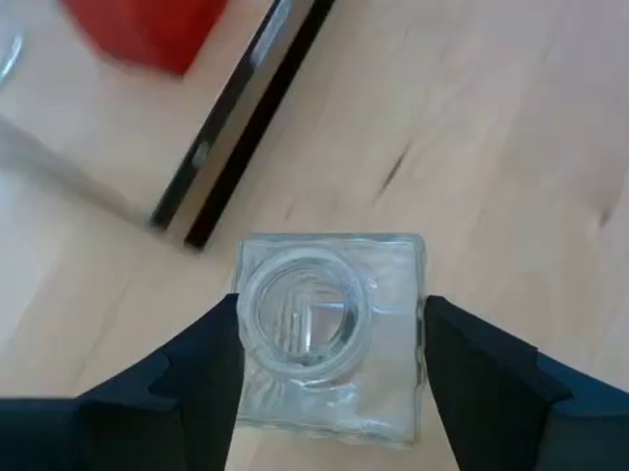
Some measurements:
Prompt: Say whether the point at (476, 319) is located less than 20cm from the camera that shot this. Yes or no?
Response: Yes

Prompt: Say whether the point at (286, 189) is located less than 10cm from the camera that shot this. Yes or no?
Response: No

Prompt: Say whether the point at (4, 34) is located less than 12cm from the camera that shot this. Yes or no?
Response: No

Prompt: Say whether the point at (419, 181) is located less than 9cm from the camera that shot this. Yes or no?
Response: No

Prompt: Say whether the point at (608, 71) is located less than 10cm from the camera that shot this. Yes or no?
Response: No

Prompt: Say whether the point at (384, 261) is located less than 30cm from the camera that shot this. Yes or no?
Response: Yes

